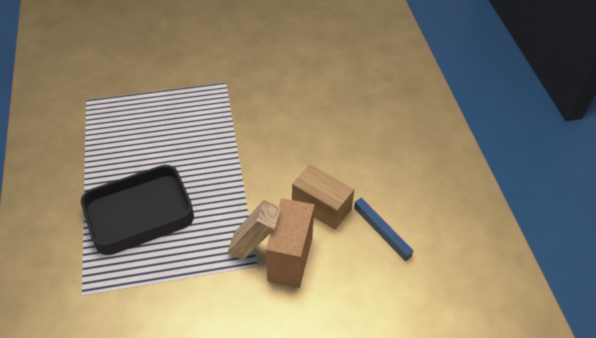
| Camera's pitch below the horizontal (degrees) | 52 |
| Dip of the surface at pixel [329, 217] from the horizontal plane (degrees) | 90 |
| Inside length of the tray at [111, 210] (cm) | 17.0 |
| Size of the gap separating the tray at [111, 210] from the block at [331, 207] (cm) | 17.9 |
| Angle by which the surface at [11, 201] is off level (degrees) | 0 |
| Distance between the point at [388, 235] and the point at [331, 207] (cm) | 11.3 |
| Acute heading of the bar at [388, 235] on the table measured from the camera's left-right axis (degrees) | 53 |
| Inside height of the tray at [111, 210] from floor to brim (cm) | 2.8 |
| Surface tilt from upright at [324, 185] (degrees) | 90 |
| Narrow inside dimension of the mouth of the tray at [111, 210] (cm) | 11.9 |
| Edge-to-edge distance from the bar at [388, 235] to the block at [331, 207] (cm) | 0.4 |
